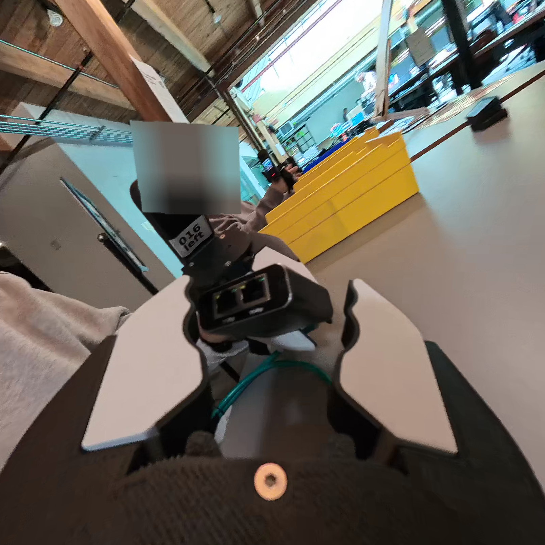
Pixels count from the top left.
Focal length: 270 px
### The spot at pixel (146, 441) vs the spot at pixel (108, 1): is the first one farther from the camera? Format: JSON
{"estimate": false}

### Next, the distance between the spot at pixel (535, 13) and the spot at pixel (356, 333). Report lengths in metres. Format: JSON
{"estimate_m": 2.98}

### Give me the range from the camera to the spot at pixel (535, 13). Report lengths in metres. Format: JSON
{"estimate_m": 1.91}

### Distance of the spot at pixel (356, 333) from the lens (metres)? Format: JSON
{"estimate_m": 0.09}

